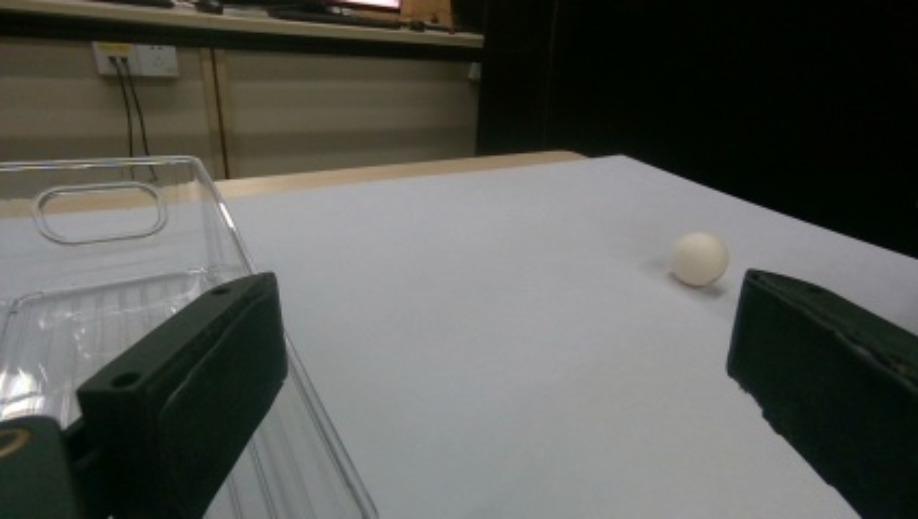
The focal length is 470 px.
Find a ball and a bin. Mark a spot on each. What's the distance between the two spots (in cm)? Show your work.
Ball: pixel (698, 258), depth ≈ 33.5 cm
Bin: pixel (107, 282), depth ≈ 27.6 cm
Gap across the image ≈ 38.0 cm
Depth gap = 33.5 - 27.6 = 5.9 cm
Total distance = √(gap across the image² + depth gap²) = √(38.0² + 5.9²) = 38.5 cm
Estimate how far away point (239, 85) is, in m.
1.396
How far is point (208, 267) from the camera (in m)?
0.299
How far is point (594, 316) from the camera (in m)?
0.305
